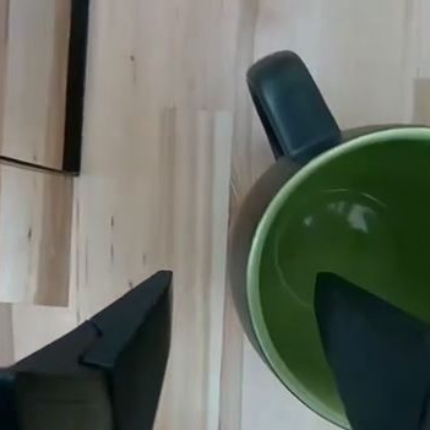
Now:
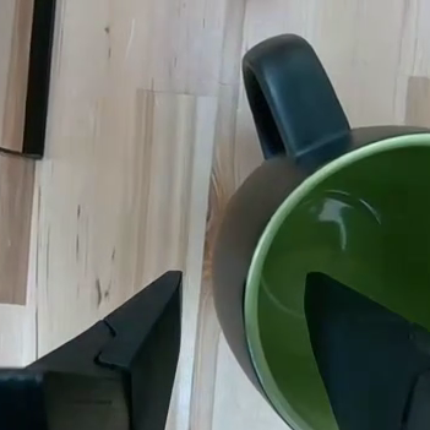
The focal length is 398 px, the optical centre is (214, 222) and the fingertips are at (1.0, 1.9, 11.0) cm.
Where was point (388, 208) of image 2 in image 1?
[394, 204]
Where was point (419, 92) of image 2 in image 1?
[426, 93]
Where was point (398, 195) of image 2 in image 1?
[400, 190]
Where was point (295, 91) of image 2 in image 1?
[290, 99]
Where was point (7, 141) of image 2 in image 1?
[49, 160]
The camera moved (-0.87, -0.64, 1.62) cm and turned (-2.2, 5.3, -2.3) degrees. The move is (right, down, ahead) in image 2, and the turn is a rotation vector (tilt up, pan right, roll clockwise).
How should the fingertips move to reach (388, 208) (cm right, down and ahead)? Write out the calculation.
Same point in image 1: (394, 204)
Lens distortion: small
Without the rotation = (394, 204) rotated by (2.2, -5.3, 2.3) degrees = (352, 196)
Disparity in x = 352 - 388 = -36 px
Pixels from centre = 352 - 214 = 138 px
Depth = (focal length * move right - pixels from centre * move ahead) / disparity = (398 * (-0.87) - 138 * 1.62) / (-36) = (-346.26 - 223.56) / (-36) = -569.82 / (-36) = 15.8 cm
Right of the camera = (x - centre x) * depth / focal length = (388 - 214) * 15.8 / 398 = 6.9 cm
Down from the camera = (y - centre y) * depth / focal length = (208 - 222) * 15.8 / 398 = -0.6 cm
From the fingertips = (right, down, depth) - fingertips = (6.9, -0.6, 15.8) - (1.0, 1.9, 11.0) = (5.9, -2.5, 4.8) cm
Is that point where the fingertips would close? no
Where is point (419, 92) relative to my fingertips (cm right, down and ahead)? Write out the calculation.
Same point in image 1: (426, 93)
Lens distortion: small
Without the rotation = (426, 93) rotated by (2.2, -5.3, 2.3) degrees = (388, 90)
Disparity in x = 388 - 419 = -31 px
Pixels from centre = 388 - 214 = 174 px
Depth = (focal length * move right - pixels from centre * move ahead) / disparity = (398 * (-0.87) - 174 * 1.62) / (-31) = (-346.26 - 281.88) / (-31) = -628.14 / (-31) = 20.3 cm
Right of the camera: about 10.6 cm
Down from the camera: about -6.7 cm
From the fingertips = (right, down, depth) - fingertips = (10.6, -6.7, 20.3) - (1.0, 1.9, 11.0) = (9.6, -8.6, 9.3) cm
Is that point where the fingertips would close? no
